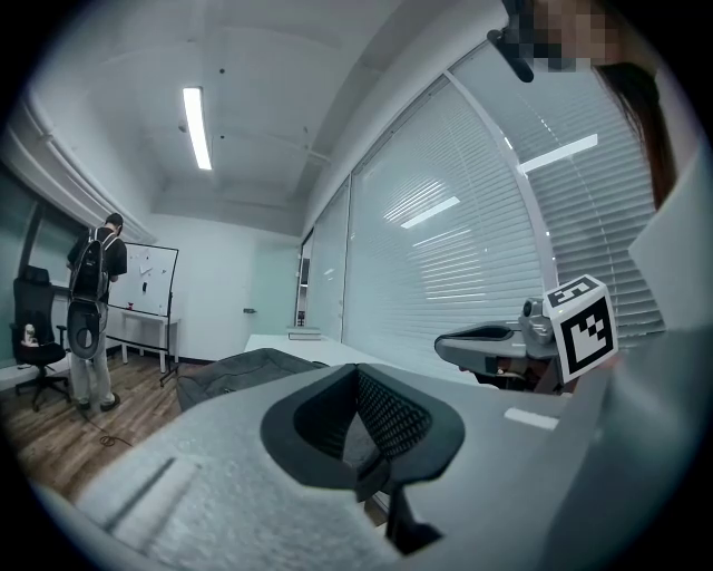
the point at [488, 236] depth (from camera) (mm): 428
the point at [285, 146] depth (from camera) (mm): 1964
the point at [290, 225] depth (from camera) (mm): 3139
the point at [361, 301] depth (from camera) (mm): 1004
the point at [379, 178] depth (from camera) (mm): 1012
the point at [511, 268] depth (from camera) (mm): 363
